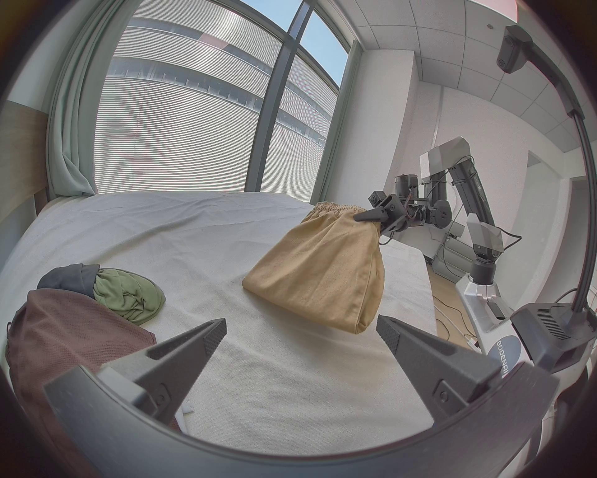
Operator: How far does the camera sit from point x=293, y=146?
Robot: Around 162 centimetres.
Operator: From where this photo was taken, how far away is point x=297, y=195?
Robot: Depth: 201 centimetres.
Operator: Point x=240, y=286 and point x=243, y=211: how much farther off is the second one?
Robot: The gap is 47 centimetres.
